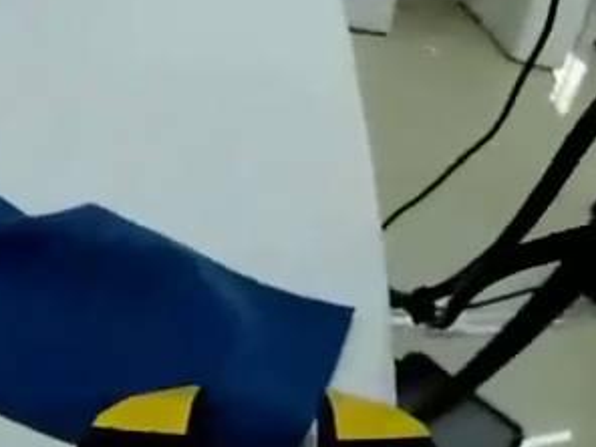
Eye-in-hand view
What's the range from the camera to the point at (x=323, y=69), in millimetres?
292 mm
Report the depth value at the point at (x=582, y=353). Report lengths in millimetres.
1053 mm
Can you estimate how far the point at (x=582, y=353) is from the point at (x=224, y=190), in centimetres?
131.3 cm
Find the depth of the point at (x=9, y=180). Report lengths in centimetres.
19.8 cm
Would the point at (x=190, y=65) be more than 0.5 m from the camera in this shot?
no
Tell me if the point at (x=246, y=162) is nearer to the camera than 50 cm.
yes
